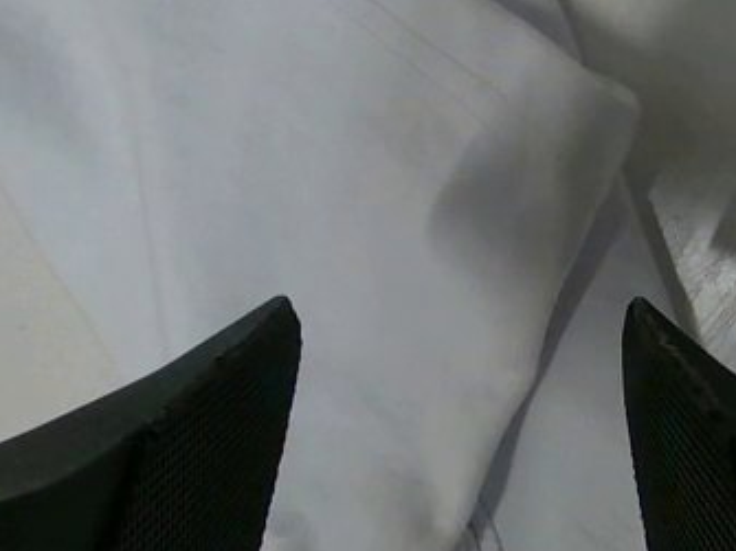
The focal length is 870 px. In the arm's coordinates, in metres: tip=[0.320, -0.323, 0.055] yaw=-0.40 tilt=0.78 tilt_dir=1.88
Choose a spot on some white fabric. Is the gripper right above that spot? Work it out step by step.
White fabric: pixel (229, 95)
Going straight down, the gripper lands at: (535, 261)
Gap right in the image: about -0.088 m
Gap up in the image: about 0.025 m
Image right, in the arm's axes = (cos(yaw), sin(yaw)) = (cos(-0.40), sin(-0.40)) = (0.921, -0.389)
Image up, in the arm's axes = (-sin(yaw), cos(yaw)) = (0.389, 0.921)
Move = gap right * image right + gap up * image up = -0.088 * (0.921, -0.389) + 0.025 * (0.389, 0.921) = (-0.071, 0.057) m
New position = tip + move = (0.320, -0.323) + (-0.071, 0.057) = (0.249, -0.266) m
Distance to move = sqrt((-0.071)^2 + 0.057^2) = 0.091 m
Lined up (within 0.02 m)? 0.091 >= 0.02, so no
